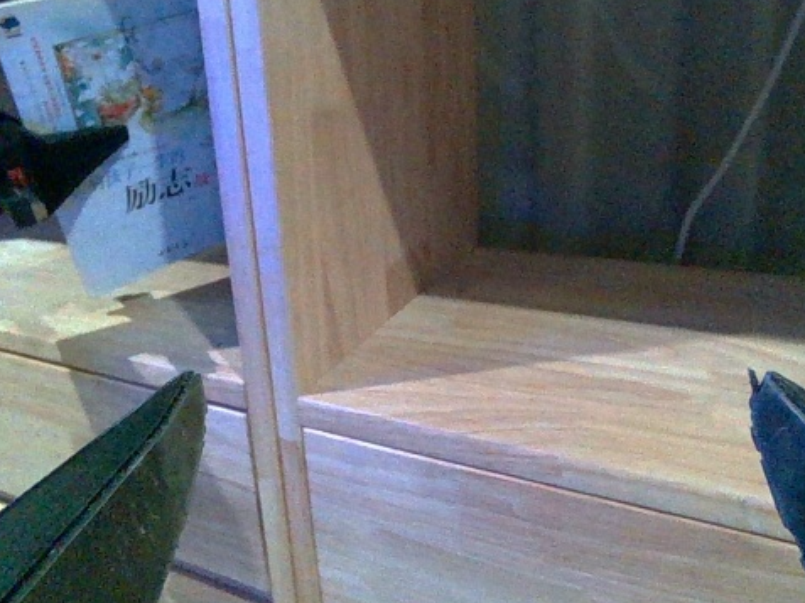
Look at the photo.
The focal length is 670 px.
[request] With respect to the gripper, is the paperback at (132, 173) located on the left or on the right?
[reply] Going by the photo, left.
[request] Need depth of the paperback at (132, 173) from the camera. In inches, please.
[reply] 18.9 in, roughly.
